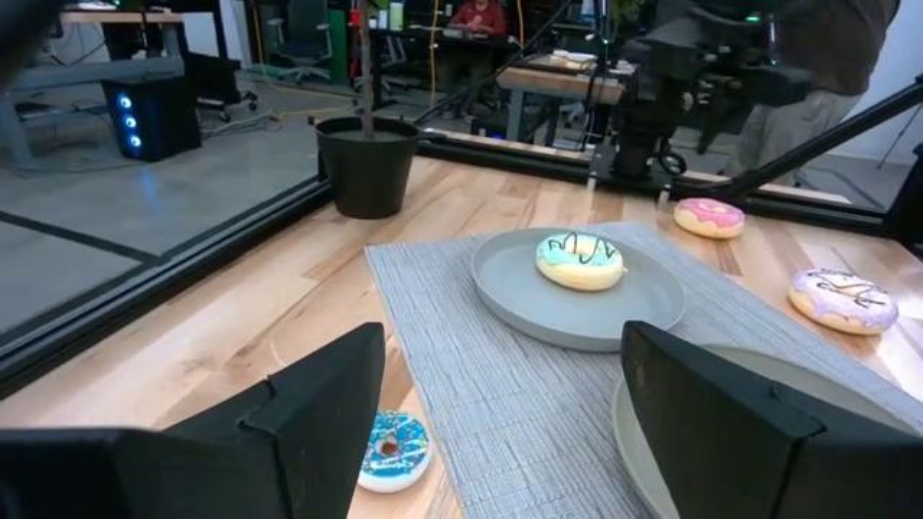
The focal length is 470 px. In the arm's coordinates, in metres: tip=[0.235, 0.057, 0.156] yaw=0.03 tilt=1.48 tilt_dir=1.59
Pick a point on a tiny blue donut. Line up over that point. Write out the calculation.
Tiny blue donut: at (398, 453)
Spot straight below the gripper: below the picture
Gap right in the picture ≈ -0.033 m
Gap up in the picture ≈ 0.095 m
Picture right, in the arm's axes = (cos(yaw), sin(yaw)) = (cos(0.03), sin(0.03)) = (1.000, 0.030)
Picture up, in the arm's axes = (-sin(yaw), cos(yaw)) = (-0.030, 1.000)
Move = gap right · picture right + gap up · picture up = -0.033 · (1.000, 0.030) + 0.095 · (-0.030, 1.000) = (-0.036, 0.094) m
Goal = tip + move = (0.235, 0.057) + (-0.036, 0.094) = (0.199, 0.151) m
Length of the move = √((-0.036)² + 0.094²) = 0.101 m
Already lined up (within 0.02 m)? 0.101 ≥ 0.02, so no
